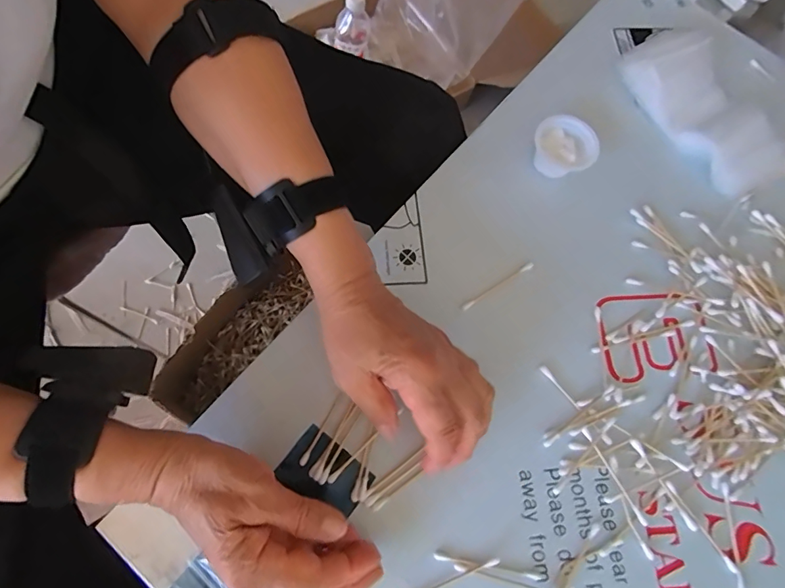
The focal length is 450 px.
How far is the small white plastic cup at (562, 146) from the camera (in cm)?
40.6
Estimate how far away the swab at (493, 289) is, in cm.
36.9
